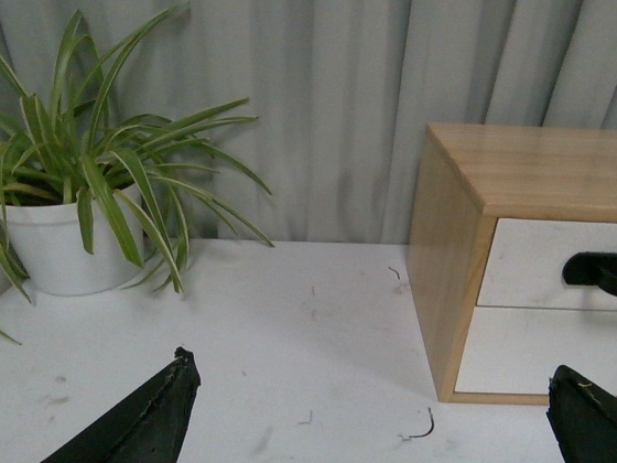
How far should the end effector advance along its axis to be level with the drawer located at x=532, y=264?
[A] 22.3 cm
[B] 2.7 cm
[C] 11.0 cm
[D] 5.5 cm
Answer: A
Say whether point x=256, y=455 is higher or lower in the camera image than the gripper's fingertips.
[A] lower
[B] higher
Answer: A
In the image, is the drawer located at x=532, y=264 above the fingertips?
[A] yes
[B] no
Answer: A
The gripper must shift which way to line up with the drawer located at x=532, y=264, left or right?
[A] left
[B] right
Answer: B
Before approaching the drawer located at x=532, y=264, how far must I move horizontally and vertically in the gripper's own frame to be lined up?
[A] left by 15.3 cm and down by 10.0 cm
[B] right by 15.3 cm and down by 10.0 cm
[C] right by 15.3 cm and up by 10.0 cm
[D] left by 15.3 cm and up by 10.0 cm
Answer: B
